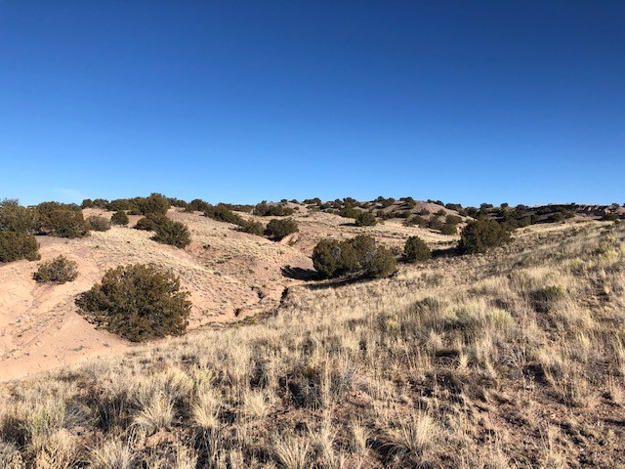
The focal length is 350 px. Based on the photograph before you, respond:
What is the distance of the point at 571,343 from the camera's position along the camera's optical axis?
18.6 ft

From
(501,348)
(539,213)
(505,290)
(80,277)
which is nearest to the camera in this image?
(501,348)

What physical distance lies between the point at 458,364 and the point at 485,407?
122 centimetres

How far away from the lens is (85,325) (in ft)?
50.1

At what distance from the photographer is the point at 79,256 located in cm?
2072

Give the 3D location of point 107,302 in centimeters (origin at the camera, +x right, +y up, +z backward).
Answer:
(-919, -305, -1555)

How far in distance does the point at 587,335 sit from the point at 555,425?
2.99 metres

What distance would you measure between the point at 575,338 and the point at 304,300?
1600 centimetres

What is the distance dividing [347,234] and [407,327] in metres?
31.9

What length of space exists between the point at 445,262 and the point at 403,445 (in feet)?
76.8

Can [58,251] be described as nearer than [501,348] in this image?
No

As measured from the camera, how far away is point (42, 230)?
78.2ft

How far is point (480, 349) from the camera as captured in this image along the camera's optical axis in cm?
557

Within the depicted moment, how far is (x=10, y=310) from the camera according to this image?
1527 centimetres

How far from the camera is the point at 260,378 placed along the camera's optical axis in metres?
5.80

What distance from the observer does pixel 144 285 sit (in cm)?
1622

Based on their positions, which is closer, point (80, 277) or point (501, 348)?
point (501, 348)

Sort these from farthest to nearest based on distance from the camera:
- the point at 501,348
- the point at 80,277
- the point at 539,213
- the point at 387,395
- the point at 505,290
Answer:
the point at 539,213
the point at 80,277
the point at 505,290
the point at 501,348
the point at 387,395

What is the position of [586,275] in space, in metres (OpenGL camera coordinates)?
(7.65, -1.13, -9.67)

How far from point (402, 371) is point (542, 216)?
205 ft

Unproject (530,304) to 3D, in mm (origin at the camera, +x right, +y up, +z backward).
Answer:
(5181, -1657, -8219)

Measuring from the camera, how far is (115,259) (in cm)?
2166

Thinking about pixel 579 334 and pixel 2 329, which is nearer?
pixel 579 334
